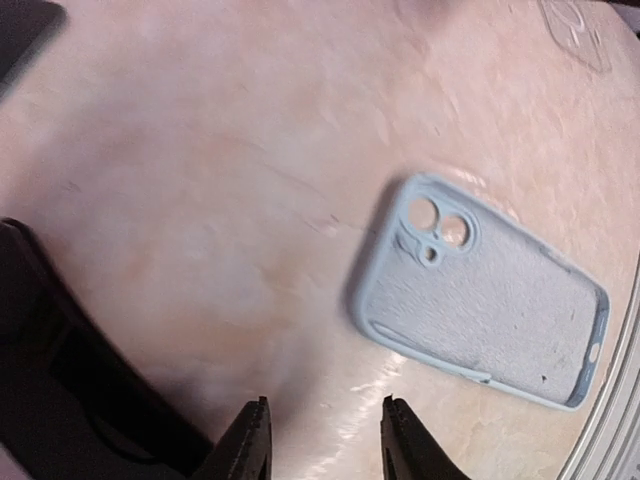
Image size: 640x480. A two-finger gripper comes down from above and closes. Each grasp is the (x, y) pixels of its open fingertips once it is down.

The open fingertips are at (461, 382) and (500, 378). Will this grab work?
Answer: No

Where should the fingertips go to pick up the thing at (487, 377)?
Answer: [[466, 403], [488, 349]]

